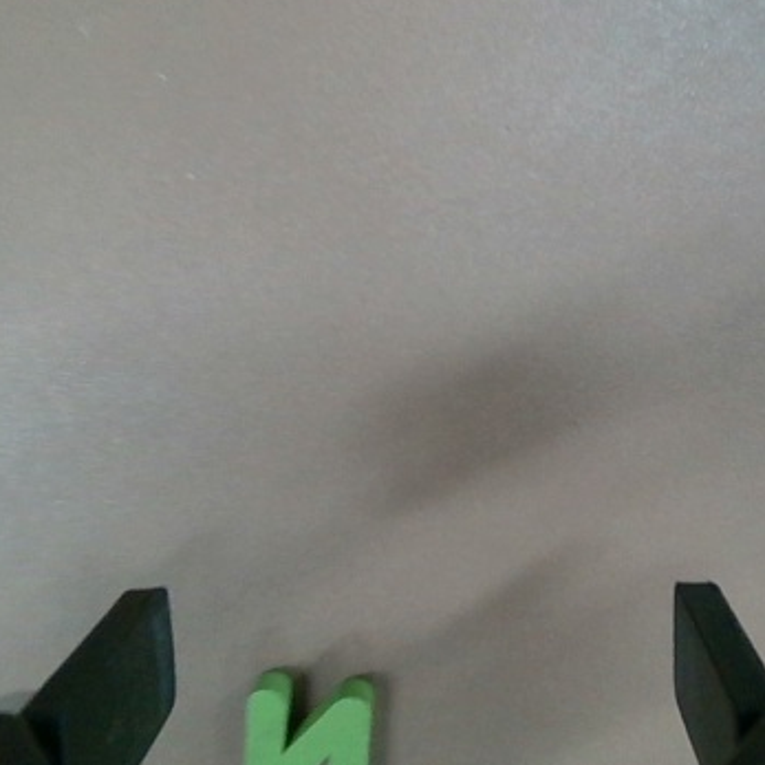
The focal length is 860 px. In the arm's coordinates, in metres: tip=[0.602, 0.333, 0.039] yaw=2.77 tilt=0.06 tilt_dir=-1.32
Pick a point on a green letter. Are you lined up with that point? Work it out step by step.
Green letter: pixel (333, 737)
Spot straight below the gripper: (439, 524)
Offset right in the picture ≈ -0.025 m
Offset up in the picture ≈ -0.051 m
Picture right, in the arm's axes = (cos(yaw), sin(yaw)) = (cos(2.77), sin(2.77)) = (-0.932, 0.363)
Picture up, in the arm's axes = (-sin(yaw), cos(yaw)) = (-0.363, -0.932)
Move = offset right * picture right + offset up * picture up = -0.025 * (-0.932, 0.363) + (-0.051) * (-0.363, -0.932) = (0.042, 0.038) m
Target = tip + move = (0.602, 0.333) + (0.042, 0.038) = (0.644, 0.371) m
Length of the move = sqrt(0.042^2 + 0.038^2) = 0.057 m
Lined up (within 0.02 m)? 0.057 >= 0.02, so no
